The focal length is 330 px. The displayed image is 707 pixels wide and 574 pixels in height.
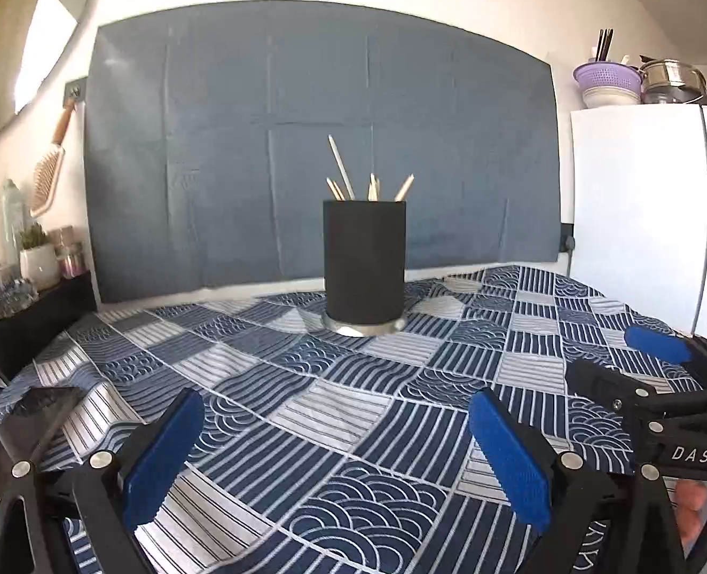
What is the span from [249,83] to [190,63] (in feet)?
0.42

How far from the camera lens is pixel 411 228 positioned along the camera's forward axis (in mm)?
682

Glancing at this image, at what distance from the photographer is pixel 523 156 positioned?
0.73 m

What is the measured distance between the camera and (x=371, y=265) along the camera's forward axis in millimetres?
379

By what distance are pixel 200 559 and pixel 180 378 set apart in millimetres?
206

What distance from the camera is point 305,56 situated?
52.8 centimetres

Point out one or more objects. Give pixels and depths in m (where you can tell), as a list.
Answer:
- phone [26, 432]
- blue-and-white patterned cloth [336, 394]: 0.274 m
- black cylindrical holder [364, 264]: 0.377 m
- white fridge [651, 207]

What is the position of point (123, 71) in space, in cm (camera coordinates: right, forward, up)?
(-44.0, 42.2, 43.2)

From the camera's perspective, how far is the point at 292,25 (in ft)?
1.64

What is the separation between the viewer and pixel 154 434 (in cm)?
7.2

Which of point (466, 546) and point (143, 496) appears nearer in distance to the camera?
point (143, 496)

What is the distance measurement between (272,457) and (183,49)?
2.255 ft

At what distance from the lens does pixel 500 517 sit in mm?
140

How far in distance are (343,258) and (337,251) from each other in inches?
0.41

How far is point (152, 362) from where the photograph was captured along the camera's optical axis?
312 millimetres

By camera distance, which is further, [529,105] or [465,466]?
[529,105]

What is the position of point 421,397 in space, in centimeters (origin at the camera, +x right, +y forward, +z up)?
(5.9, 26.8, -9.4)

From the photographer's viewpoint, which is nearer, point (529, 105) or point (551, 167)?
point (529, 105)
